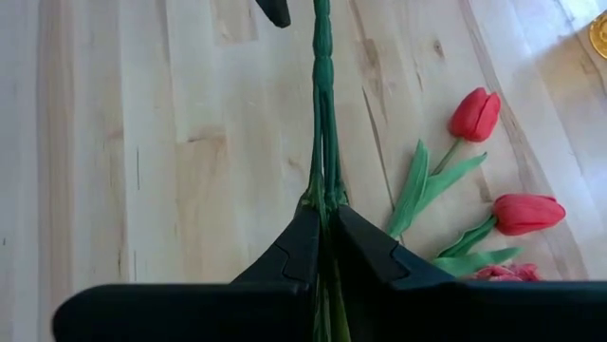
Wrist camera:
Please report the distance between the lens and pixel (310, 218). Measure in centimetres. 9.2 centimetres
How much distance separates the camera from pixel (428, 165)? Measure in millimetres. 262 millimetres
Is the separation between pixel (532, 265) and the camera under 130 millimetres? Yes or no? no
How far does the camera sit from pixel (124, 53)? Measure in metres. 0.294 metres
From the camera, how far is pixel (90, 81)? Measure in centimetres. 28.6 centimetres
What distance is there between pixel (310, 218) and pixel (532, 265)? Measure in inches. 9.2 inches
